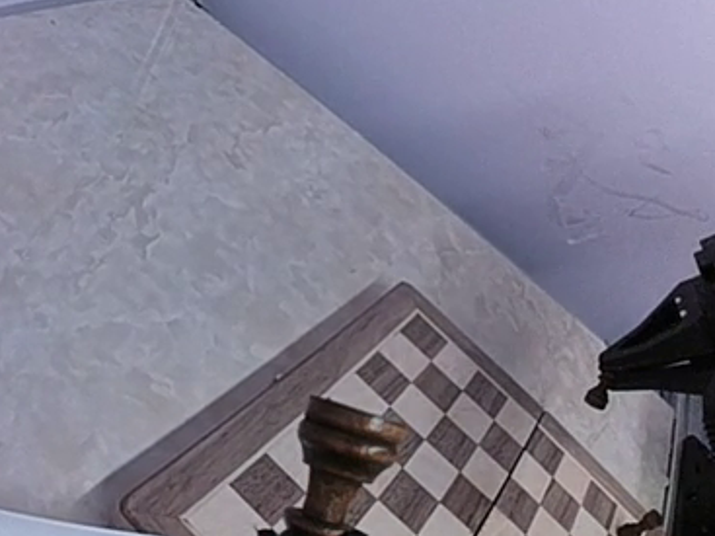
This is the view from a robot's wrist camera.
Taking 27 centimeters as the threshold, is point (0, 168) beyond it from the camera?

yep

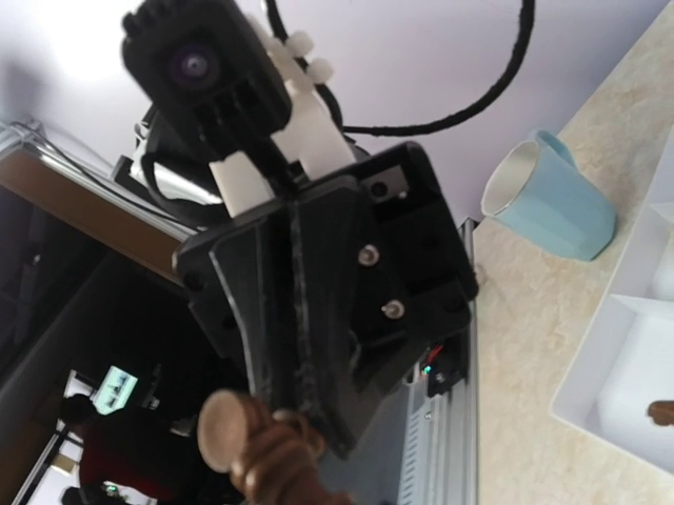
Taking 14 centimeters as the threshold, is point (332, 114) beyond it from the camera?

yep

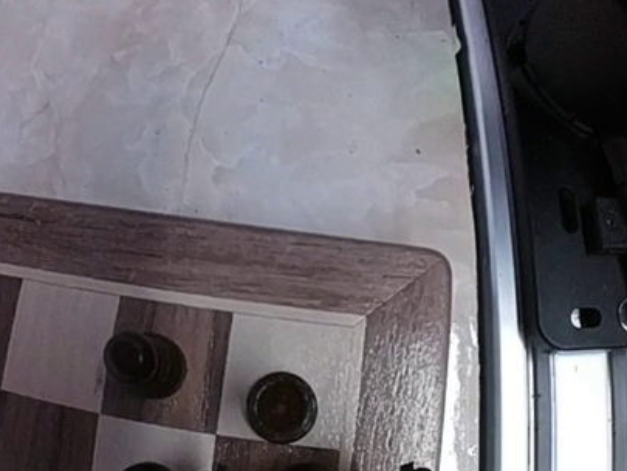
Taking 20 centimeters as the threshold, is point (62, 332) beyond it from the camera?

nope

